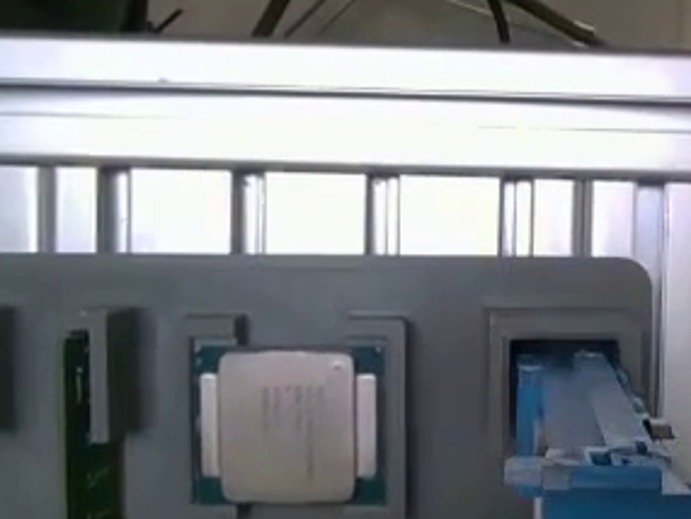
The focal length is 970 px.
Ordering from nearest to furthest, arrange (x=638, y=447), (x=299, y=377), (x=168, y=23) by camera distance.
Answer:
(x=638, y=447) < (x=299, y=377) < (x=168, y=23)

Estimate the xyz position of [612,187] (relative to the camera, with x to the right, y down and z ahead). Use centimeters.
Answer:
(7.9, -2.2, 28.0)

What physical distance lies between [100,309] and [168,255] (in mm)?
25

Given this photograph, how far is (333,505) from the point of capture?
279 mm

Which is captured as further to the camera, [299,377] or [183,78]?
[183,78]

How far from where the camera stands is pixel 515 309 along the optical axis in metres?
0.27

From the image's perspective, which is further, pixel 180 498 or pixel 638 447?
pixel 180 498

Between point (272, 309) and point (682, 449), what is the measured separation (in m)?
0.13

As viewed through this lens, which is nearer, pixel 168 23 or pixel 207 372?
pixel 207 372

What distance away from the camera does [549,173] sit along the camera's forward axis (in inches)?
11.11

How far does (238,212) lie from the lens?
0.29m

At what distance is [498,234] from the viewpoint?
28.4cm

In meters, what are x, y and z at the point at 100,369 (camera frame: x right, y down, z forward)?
(-0.064, 0.030, 0.269)

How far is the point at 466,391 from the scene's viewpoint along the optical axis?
0.905 ft

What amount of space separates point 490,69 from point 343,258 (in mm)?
71

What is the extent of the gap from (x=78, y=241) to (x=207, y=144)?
0.155ft

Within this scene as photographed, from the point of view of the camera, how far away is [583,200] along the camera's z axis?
0.922ft

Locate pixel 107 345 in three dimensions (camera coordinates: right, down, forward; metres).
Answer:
(-0.062, 0.023, 0.270)

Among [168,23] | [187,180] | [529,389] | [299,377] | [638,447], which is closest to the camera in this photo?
[638,447]

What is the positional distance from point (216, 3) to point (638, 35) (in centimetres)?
47.2

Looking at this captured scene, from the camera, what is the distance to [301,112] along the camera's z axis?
29.2cm

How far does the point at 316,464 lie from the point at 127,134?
0.11m

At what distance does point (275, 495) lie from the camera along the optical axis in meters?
0.27
